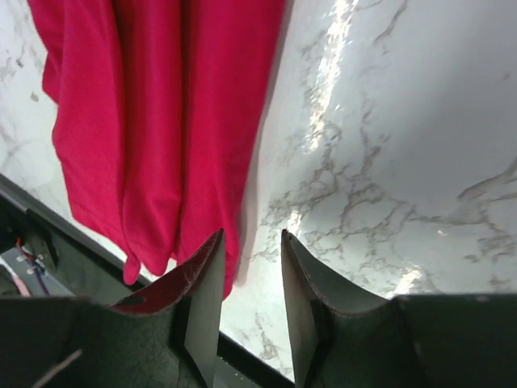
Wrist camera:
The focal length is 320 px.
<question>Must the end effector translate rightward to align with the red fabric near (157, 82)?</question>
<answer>Nope.</answer>
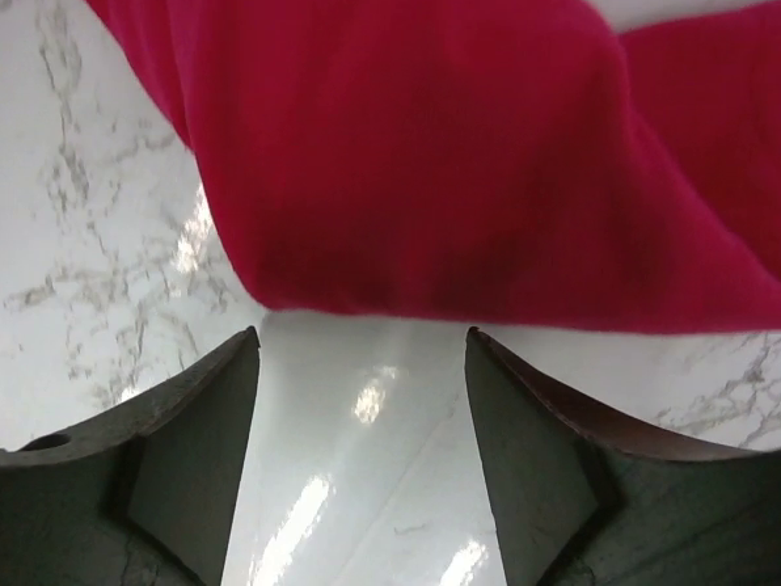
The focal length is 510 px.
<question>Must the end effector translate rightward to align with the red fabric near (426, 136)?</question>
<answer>Yep.</answer>
